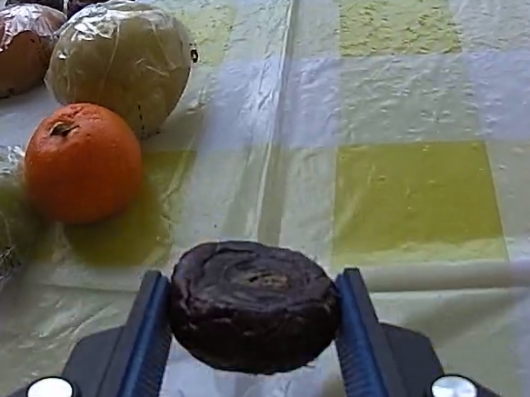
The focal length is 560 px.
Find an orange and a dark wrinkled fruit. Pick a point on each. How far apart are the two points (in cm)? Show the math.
Orange: pixel (83, 156), depth: about 18.4 cm
Dark wrinkled fruit: pixel (249, 308), depth: about 10.7 cm
Difference across the image: about 6.4 cm
Depth difference = 18.4 - 10.7 = 7.7 cm
Total distance = sqrt(difference across the image^2 + depth difference^2) = sqrt(6.4^2 + 7.7^2) = 10.0 cm
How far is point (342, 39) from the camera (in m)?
0.259
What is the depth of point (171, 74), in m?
0.222
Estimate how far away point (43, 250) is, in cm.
19.8
